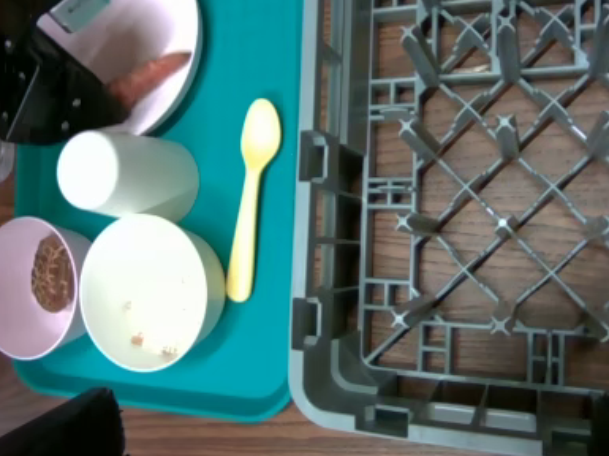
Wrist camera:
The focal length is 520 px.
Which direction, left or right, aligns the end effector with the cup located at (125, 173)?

left

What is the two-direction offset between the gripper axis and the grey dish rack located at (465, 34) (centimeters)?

7.3 centimeters to the right and 4.7 centimeters up

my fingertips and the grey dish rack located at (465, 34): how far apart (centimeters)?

about 31.0 centimeters

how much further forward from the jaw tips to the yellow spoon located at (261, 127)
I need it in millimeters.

about 327 millimeters

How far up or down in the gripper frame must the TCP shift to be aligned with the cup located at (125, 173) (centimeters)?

4.5 centimeters down

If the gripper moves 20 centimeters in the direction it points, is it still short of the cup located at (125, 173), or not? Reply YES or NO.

YES

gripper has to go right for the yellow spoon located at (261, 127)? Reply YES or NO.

NO

